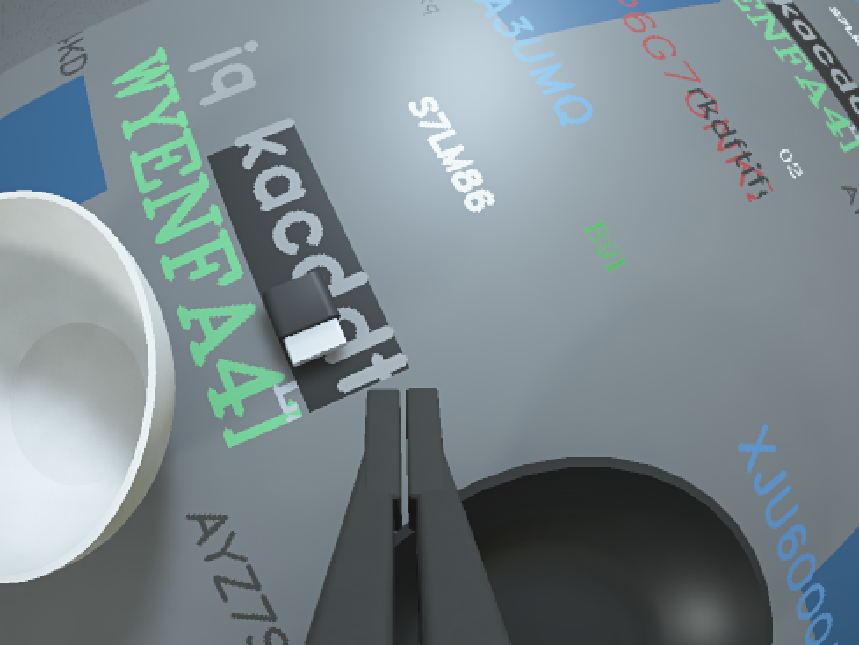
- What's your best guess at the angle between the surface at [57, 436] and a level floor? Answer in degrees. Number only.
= 0
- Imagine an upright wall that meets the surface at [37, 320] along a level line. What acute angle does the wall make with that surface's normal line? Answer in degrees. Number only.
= 49
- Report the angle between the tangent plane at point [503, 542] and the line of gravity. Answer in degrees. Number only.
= 51
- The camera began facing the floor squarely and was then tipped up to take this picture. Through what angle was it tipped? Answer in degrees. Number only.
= 16
